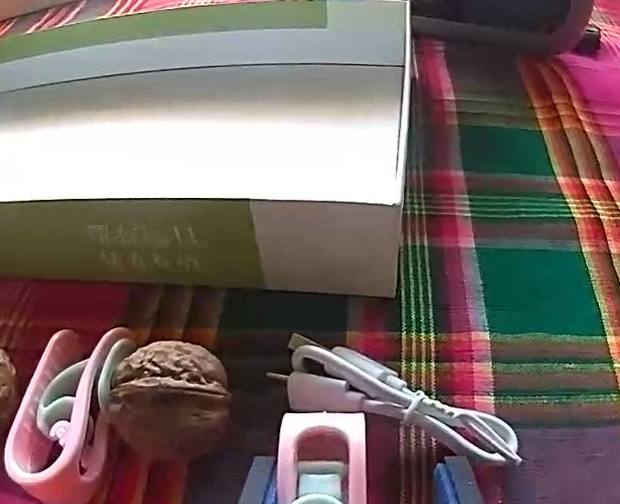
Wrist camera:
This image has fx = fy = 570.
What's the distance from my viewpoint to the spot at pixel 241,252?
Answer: 6 in.
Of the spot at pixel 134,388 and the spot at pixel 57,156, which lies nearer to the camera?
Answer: The spot at pixel 134,388.
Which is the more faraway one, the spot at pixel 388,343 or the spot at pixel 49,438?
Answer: The spot at pixel 388,343.
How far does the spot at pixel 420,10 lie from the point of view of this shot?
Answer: 11 in.
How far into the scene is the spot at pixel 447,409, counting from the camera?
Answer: 5 in.
